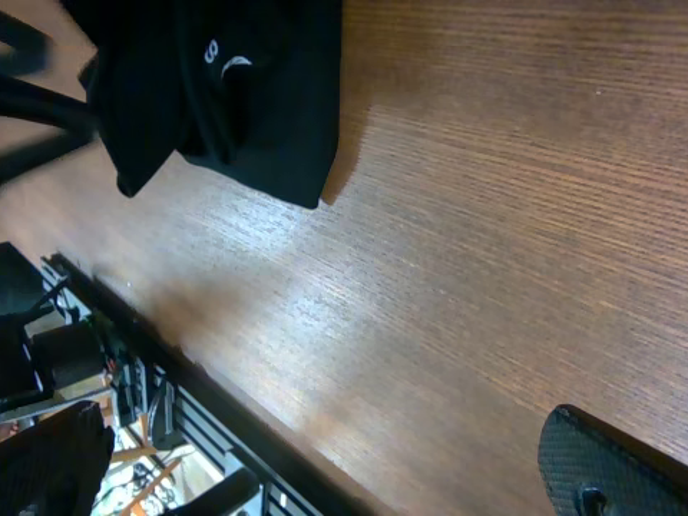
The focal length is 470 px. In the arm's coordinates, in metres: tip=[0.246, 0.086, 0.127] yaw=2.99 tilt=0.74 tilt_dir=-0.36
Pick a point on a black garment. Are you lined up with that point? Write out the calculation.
Black garment: pixel (211, 76)
Spot straight below the gripper: (546, 271)
Offset right in the picture ≈ -0.154 m
Offset up in the picture ≈ 0.081 m
Picture right, in the arm's axes = (cos(yaw), sin(yaw)) = (cos(2.99), sin(2.99)) = (-0.989, 0.151)
Picture up, in the arm's axes = (-sin(yaw), cos(yaw)) = (-0.151, -0.989)
Move = offset right * picture right + offset up * picture up = -0.154 * (-0.989, 0.151) + 0.081 * (-0.151, -0.989) = (0.140, -0.103) m
Target = tip + move = (0.246, 0.086) + (0.140, -0.103) = (0.386, -0.017) m
Distance to move = sqrt(0.140^2 + (-0.103)^2) = 0.174 m
Lined up (within 0.02 m)? 0.174 >= 0.02, so no
